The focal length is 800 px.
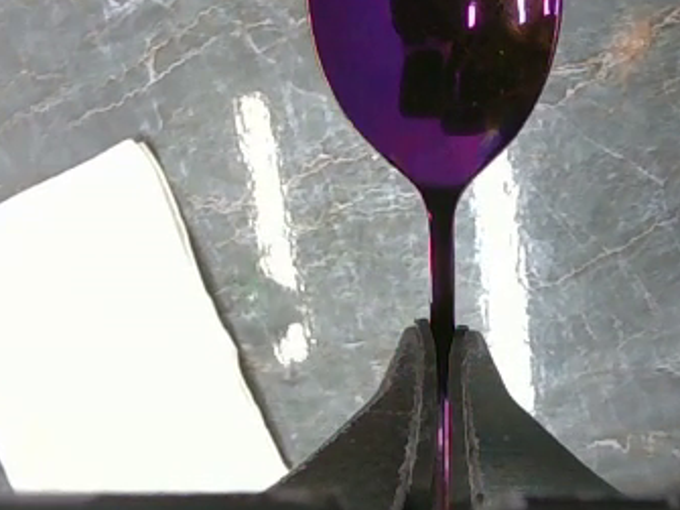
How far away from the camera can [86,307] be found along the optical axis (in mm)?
405

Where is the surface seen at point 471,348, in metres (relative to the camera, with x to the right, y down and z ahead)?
(0.022, 0.015, 0.129)

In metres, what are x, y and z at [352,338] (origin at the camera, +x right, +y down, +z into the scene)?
(0.006, 0.034, 0.326)

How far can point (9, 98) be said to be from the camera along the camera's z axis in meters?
0.390

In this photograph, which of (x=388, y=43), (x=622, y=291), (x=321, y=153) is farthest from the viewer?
(x=321, y=153)

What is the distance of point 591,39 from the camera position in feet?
0.782

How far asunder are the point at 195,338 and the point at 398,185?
0.131 metres

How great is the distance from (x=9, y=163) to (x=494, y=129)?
1.102ft

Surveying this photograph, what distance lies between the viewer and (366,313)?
31.9 centimetres

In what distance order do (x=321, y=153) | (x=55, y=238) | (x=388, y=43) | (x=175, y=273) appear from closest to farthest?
(x=388, y=43), (x=321, y=153), (x=175, y=273), (x=55, y=238)

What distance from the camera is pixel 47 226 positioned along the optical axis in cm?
40.1

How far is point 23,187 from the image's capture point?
1.327 ft

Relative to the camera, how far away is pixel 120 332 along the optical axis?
0.397 m

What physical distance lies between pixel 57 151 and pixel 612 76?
0.258 m

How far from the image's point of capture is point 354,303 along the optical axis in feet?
1.050

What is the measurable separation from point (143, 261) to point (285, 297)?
7.6cm

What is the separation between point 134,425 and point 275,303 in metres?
0.120

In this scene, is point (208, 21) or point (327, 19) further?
point (208, 21)

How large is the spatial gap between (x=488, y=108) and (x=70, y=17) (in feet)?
0.920

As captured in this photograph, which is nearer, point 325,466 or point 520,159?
point 325,466

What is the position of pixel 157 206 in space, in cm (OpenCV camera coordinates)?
(-7.8, -2.1, 35.9)

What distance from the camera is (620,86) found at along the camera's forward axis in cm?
23.8

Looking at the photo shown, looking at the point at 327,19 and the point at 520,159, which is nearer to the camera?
the point at 327,19
